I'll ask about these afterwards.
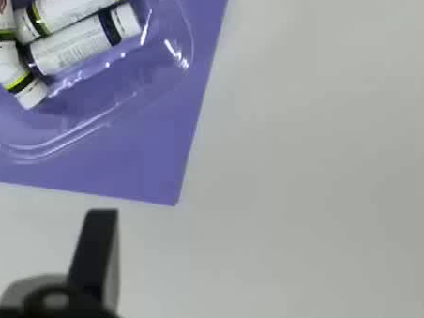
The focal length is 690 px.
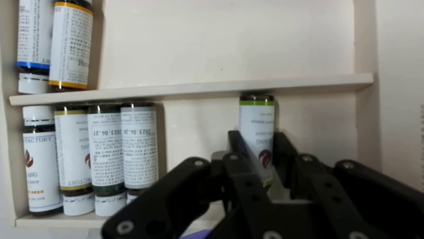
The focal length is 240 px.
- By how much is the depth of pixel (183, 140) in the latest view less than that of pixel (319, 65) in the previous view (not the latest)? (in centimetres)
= 32.1
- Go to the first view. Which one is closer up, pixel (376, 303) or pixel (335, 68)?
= pixel (335, 68)
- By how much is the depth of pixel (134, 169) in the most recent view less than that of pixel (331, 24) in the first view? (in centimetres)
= 33.1
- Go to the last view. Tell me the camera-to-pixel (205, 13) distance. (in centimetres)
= 17.9
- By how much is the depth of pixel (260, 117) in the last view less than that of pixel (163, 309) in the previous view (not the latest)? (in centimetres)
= 42.9
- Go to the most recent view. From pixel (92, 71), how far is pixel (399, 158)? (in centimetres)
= 21.9
